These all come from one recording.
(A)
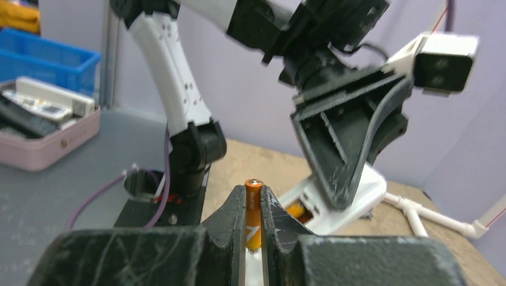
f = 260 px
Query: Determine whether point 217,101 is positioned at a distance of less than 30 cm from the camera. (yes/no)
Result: no
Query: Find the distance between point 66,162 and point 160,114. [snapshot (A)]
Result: 28.8 cm
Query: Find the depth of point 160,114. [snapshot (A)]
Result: 71.7 cm
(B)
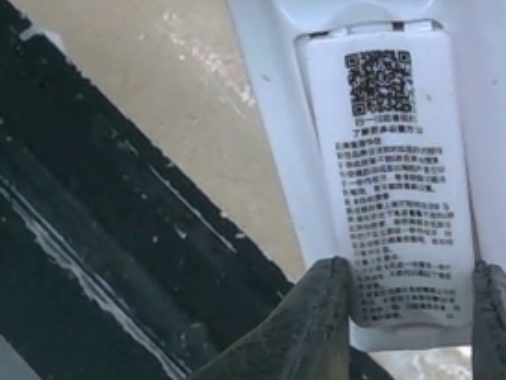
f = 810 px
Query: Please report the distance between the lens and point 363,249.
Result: 14.3 cm
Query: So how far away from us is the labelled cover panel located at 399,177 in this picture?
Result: 13.4 cm
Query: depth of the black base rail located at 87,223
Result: 34.1 cm
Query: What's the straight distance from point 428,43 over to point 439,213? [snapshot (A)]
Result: 73.0 cm
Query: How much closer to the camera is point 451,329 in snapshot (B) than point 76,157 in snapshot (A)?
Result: 33.5 cm
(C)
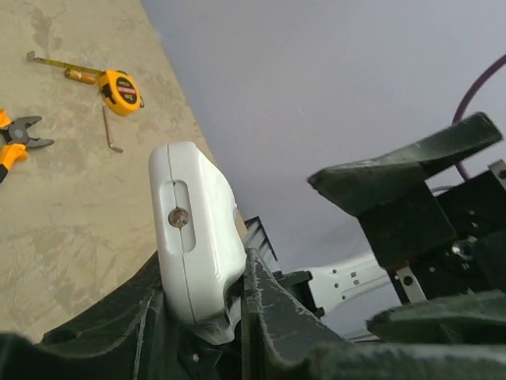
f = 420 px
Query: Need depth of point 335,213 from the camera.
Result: 80.1 cm
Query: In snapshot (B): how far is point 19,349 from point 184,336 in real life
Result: 7.6 cm
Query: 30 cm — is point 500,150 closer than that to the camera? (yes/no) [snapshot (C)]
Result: no
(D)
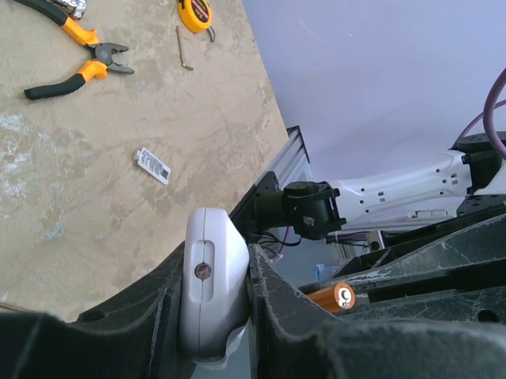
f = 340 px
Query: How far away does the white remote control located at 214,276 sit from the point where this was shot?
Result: 10.2 cm
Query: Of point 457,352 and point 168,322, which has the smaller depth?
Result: point 457,352
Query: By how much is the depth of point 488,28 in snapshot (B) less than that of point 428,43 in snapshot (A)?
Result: 10.1 cm
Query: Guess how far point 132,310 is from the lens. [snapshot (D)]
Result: 7.5 cm
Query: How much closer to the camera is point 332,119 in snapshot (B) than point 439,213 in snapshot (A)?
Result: 63.3 cm
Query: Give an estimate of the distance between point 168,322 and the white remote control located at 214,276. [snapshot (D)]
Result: 2.2 cm
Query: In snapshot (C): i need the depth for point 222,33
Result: 75.9 cm
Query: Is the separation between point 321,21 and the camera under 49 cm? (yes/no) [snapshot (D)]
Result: no
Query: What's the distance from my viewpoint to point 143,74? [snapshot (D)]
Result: 41.9 cm
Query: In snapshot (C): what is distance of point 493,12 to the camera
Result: 64.6 cm
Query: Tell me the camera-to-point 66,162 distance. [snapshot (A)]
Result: 46.6 cm
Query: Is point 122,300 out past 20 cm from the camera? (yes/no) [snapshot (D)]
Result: no
